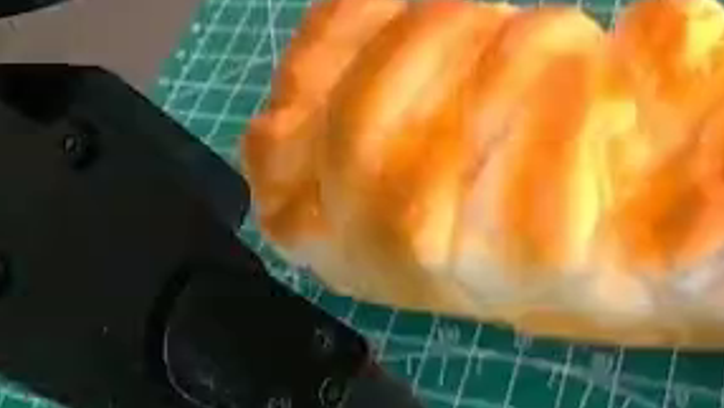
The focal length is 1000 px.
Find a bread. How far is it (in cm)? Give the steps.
Position in the image: (532, 168)
Edges: (530, 333), (535, 9)
Span in pixels = √((535 - 530)² + (333 - 9)²) = 324 px
Physical span ≈ 6.0 cm
Distance = focal length · physical span / span in pixels = 1000 · 6.0 / 324 = 18.5 cm
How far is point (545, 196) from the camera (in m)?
0.17
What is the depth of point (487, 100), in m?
0.18
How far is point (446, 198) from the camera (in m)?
0.17
